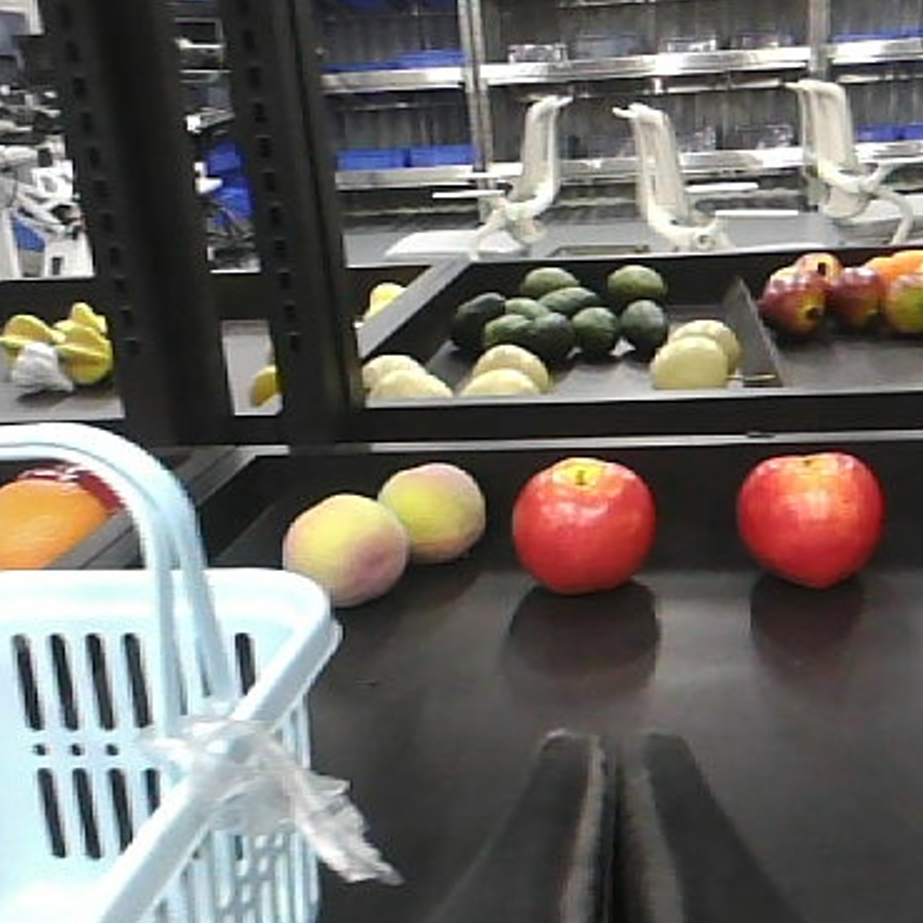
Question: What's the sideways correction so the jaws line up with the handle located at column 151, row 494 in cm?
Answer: 13.7 centimeters left

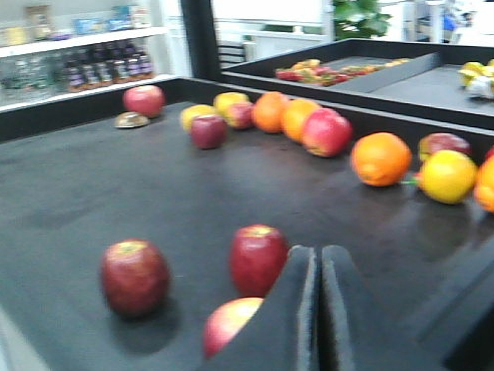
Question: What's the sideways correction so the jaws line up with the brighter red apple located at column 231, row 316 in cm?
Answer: 7.2 centimeters left

